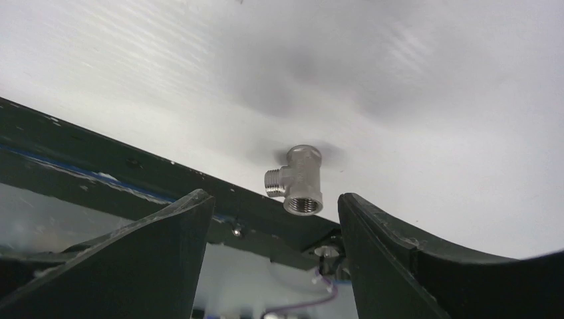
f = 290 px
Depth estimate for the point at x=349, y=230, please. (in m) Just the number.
0.126
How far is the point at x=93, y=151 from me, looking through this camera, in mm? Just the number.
231
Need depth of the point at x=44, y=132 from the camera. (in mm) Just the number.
217
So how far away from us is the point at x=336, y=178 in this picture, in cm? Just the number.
23.7
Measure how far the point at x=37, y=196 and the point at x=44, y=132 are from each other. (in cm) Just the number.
12.0
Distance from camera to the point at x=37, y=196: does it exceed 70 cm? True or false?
false
